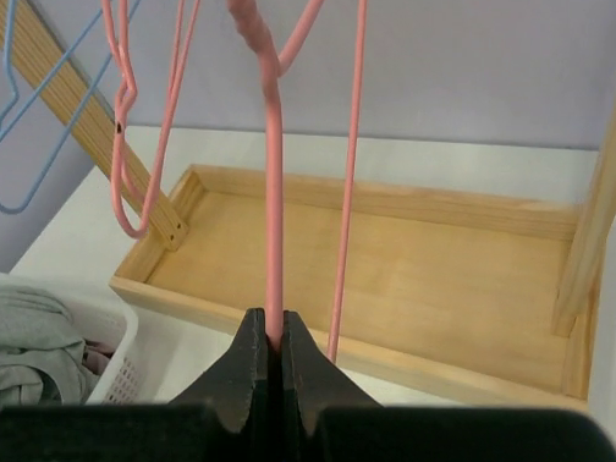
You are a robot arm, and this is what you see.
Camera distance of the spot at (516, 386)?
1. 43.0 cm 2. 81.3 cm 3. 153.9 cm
1
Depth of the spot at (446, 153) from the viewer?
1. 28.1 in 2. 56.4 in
1
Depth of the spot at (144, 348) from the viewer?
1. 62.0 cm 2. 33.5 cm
1
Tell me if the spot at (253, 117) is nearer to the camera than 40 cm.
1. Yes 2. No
2
